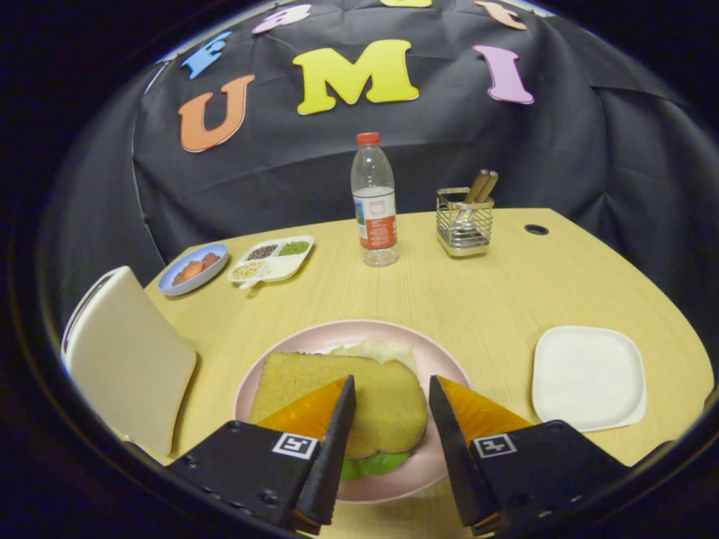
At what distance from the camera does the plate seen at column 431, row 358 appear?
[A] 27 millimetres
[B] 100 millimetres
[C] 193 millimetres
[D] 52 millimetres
[C] 193 millimetres
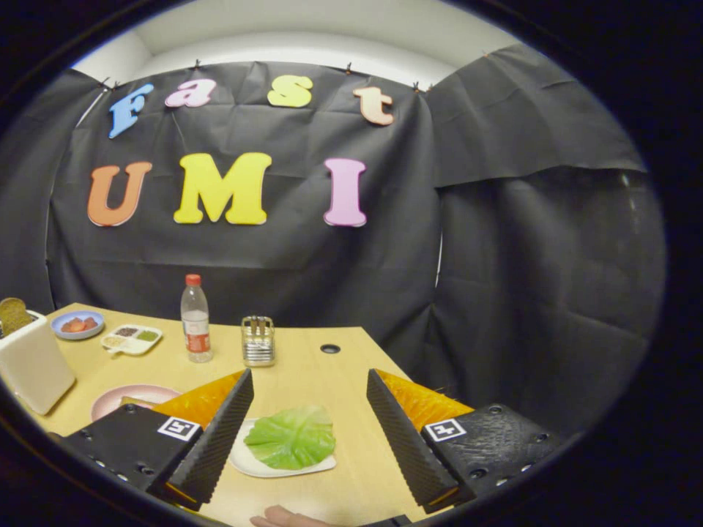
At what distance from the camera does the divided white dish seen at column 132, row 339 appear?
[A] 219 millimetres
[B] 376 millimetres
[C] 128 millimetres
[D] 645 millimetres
[B] 376 millimetres
